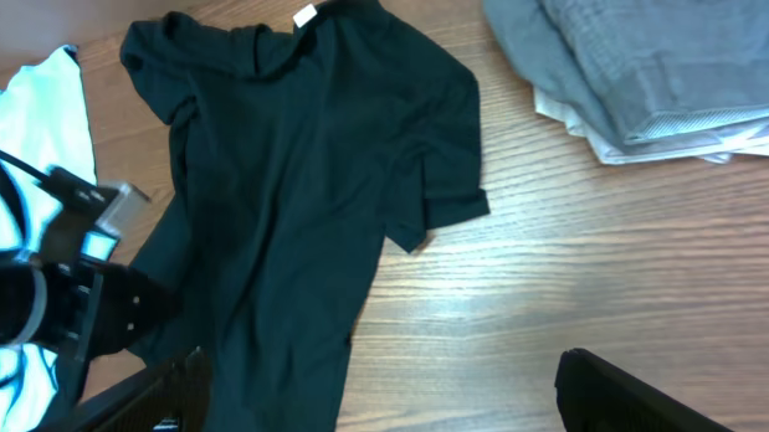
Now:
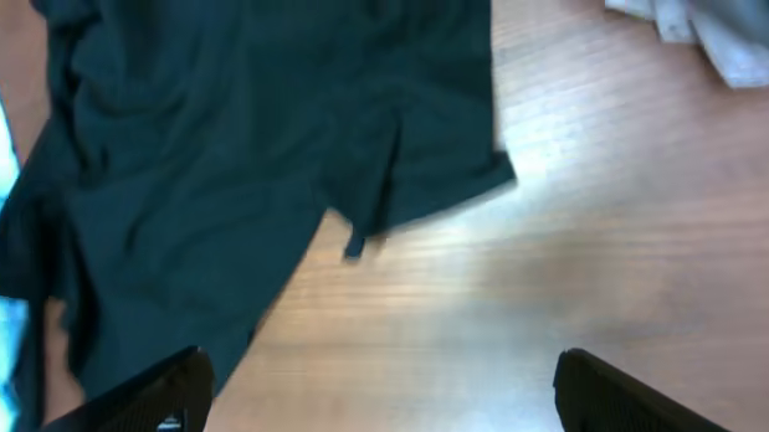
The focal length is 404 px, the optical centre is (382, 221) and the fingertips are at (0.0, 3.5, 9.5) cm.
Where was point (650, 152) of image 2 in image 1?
[562, 198]
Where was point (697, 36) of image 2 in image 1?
[585, 133]
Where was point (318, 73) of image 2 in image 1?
[369, 135]
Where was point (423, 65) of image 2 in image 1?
[437, 129]
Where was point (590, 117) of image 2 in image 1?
[528, 175]
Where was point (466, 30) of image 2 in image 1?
[465, 109]
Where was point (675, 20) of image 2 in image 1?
[574, 123]
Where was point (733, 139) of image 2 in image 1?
[607, 194]
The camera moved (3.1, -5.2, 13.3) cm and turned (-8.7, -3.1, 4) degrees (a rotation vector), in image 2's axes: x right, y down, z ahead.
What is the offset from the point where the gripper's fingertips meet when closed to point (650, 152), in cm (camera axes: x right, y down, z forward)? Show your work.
Match in image 1: (562, 198)
Lens distortion: small
Corrected for the turn = (562, 198) rotated by (8.7, 3.1, -4) degrees = (589, 120)
Shift in x = 589 - 650 = -61 px
Pixels from centre = 589 - 382 = 207 px
Depth = (focal length · move right - pixels from centre · move ahead) / shift = (404 · 3.1 - 207 · 13.3) / (-61) = (1252.4 - 2753.1) / (-61) = -1500.7 / (-61) = 24.6 cm
Right of the camera ≈ 16.5 cm
Down from the camera ≈ -4.3 cm
Offset = (right, down, depth) - fingertips = (16.5, -4.3, 24.6) - (0.0, 3.5, 9.5) = (16.5, -7.8, 15.1) cm
Between the fingers? no
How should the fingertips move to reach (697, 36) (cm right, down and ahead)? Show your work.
Match in image 1: (585, 133)
Lens distortion: small
Corrected for the turn = (585, 133) rotated by (8.7, 3.1, -4) degrees = (615, 46)
Shift in x = 615 - 697 = -82 px
Pixels from centre = 615 - 382 = 233 px
Depth = (focal length · move right - pixels from centre · move ahead) / shift = (404 · 3.1 - 233 · 13.3) / (-82) = (1252.4 - 3098.9) / (-82) = -1846.5 / (-82) = 22.5 cm
Right of the camera ≈ 17.7 cm
Down from the camera ≈ -10.5 cm
Offset = (right, down, depth) - fingertips = (17.7, -10.5, 22.5) - (0.0, 3.5, 9.5) = (17.7, -14.0, 13.0) cm
Between the fingers? no
